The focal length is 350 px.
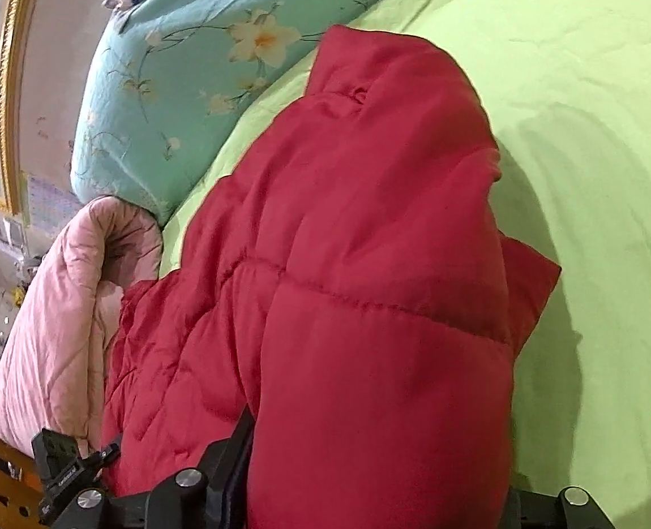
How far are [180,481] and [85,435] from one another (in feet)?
2.672

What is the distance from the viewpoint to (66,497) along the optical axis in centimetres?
25.7

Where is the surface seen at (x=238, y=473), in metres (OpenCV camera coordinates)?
(-0.022, 0.049, 0.071)

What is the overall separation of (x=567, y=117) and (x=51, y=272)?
39.11 inches

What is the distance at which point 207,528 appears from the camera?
5.5 cm

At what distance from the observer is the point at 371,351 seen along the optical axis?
6.8cm

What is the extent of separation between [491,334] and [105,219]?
0.898 meters

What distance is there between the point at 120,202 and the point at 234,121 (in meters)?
0.408

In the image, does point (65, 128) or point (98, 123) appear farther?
point (65, 128)

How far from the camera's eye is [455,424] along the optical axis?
0.190 ft

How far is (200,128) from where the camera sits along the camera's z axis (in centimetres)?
59.6

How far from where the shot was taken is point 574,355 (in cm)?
11.2

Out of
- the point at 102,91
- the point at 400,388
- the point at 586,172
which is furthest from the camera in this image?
the point at 102,91

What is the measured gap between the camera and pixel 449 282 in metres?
0.070

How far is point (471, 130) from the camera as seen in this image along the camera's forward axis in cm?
9.8

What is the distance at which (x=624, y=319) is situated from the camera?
97mm

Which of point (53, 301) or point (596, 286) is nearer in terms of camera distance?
point (596, 286)

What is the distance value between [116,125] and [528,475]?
2.587ft

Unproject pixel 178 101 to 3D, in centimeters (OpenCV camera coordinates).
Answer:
(-25.9, -30.2, 54.0)

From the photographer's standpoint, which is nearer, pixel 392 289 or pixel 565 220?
pixel 392 289

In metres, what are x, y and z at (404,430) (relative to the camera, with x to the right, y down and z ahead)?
(0.015, 0.031, 0.059)

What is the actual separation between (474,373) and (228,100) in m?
0.605

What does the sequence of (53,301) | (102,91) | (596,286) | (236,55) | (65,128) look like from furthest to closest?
(65,128)
(53,301)
(102,91)
(236,55)
(596,286)
